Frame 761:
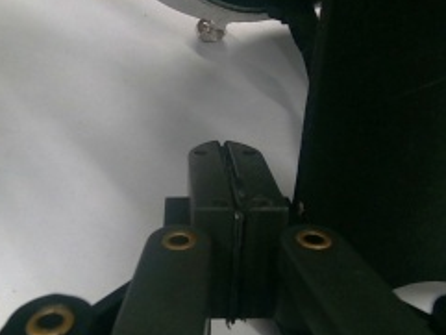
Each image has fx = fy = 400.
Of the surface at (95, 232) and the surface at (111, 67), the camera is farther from the surface at (111, 67).
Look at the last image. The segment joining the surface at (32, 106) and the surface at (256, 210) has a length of 5 inches.
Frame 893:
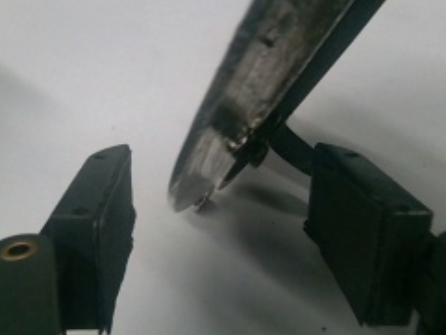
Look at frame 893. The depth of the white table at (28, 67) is 9 inches.
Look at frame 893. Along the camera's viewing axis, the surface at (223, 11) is 10 inches out.
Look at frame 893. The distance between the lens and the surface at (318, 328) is 5 inches.
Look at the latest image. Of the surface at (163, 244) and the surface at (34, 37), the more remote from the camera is the surface at (34, 37).
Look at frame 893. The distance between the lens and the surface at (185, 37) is 9 inches.
